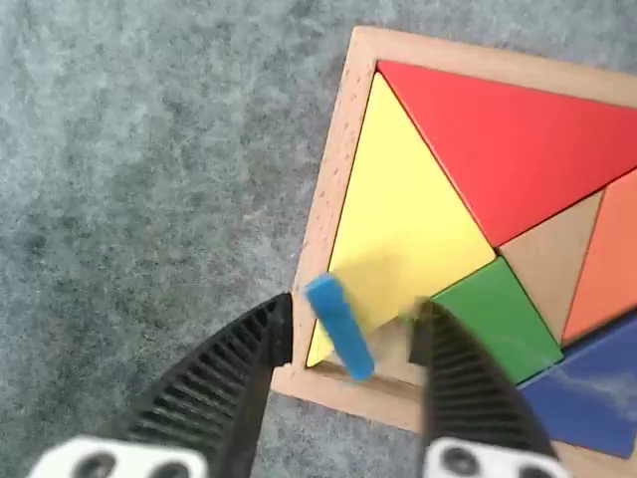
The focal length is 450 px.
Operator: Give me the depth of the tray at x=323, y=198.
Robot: The tray at x=323, y=198 lies at roughly 148 millimeters from the camera.
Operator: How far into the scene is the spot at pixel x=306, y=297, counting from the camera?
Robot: From where the picture was taken, the spot at pixel x=306, y=297 is about 147 millimeters away.
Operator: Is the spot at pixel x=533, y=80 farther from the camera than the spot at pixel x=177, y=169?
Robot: no
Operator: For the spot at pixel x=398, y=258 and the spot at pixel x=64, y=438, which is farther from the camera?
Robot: Between the spot at pixel x=398, y=258 and the spot at pixel x=64, y=438, the greater distance from the camera belongs to the spot at pixel x=64, y=438.
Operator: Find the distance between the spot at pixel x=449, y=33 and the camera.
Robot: Seen from the camera, the spot at pixel x=449, y=33 lies at a depth of 150 millimeters.
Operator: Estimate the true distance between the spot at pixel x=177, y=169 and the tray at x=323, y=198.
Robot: The distance of the spot at pixel x=177, y=169 from the tray at x=323, y=198 is about 55 millimeters.
